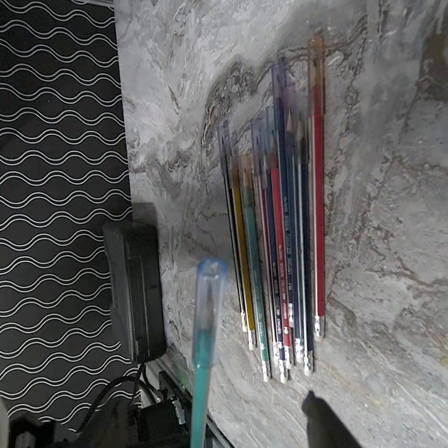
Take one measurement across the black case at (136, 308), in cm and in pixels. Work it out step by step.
Physical span ~ 23.3 cm
Opposite edges: (129, 221), (141, 362)
Span in the image = sqrt((141 - 129)**2 + (362 - 221)**2) = 142 px
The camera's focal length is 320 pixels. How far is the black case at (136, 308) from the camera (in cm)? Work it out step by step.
Distance from the camera = focal length * physical span / span in the image = 320 * 23.3 / 142 = 52.5 cm
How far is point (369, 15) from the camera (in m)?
0.182
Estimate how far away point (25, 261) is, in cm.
66.9
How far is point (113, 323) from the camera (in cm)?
67.2
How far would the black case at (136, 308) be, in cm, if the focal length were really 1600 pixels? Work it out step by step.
Distance from the camera = focal length * physical span / span in the image = 1600 * 23.3 / 142 = 262.5 cm
